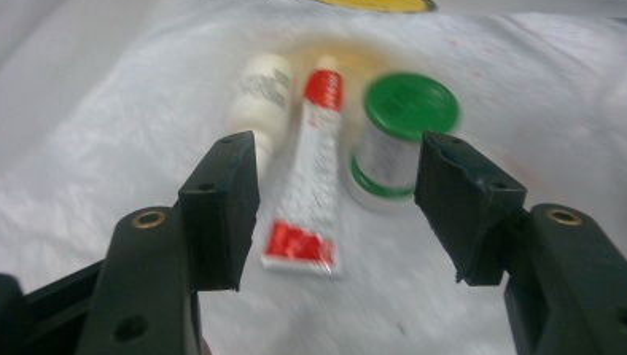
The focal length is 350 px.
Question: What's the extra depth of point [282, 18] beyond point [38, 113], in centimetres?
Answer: 7.2cm.

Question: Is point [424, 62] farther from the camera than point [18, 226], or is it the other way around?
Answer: Point [424, 62].

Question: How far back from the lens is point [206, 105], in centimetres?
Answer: 20.0cm.

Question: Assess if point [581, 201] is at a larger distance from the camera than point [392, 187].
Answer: Yes.

